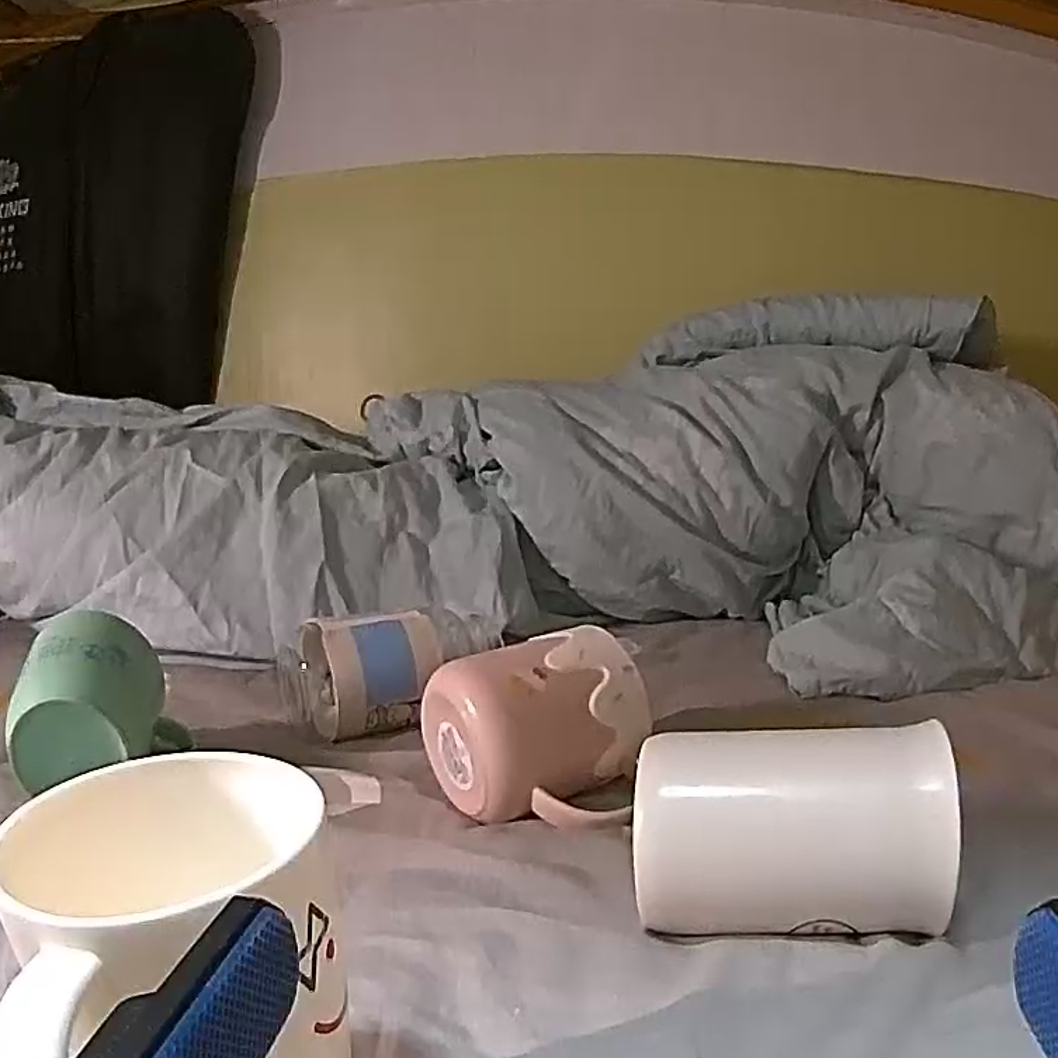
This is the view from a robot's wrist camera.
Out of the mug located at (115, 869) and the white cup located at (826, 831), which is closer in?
The nearer one is the mug.

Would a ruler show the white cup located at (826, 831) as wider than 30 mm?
Yes.

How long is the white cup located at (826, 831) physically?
Looks like 110 mm.

